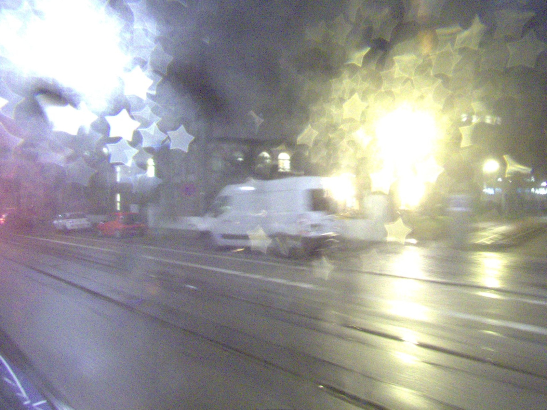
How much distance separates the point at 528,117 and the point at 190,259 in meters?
23.6

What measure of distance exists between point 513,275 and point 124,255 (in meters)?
11.5

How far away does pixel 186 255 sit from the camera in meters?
12.3

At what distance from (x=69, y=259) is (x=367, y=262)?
9263mm

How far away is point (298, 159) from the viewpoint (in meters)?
28.7

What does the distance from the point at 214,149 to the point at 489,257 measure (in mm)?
26438

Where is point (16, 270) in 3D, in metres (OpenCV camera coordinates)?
(-6.73, 1.66, 9.11)

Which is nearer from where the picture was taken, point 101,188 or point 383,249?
point 383,249

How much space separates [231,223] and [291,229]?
2677 mm

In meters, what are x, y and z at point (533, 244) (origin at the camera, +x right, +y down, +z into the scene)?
(9.22, 1.35, 11.89)

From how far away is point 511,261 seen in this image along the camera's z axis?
9.02 m

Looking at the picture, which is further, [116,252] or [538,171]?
[538,171]

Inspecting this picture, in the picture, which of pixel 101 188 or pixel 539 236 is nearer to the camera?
pixel 539 236

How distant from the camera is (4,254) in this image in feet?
43.6

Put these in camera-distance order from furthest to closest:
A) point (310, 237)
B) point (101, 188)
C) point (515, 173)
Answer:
point (101, 188)
point (515, 173)
point (310, 237)

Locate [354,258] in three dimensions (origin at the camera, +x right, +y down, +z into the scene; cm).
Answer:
(243, 155, 1020)

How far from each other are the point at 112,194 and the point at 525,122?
5278 cm

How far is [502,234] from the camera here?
14.9 m

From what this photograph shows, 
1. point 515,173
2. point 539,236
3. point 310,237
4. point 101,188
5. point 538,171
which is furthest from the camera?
point 101,188

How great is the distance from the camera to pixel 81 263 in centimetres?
1036

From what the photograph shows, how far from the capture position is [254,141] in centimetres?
3335

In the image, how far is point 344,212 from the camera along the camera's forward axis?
10.5 m

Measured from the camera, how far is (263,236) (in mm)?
10954
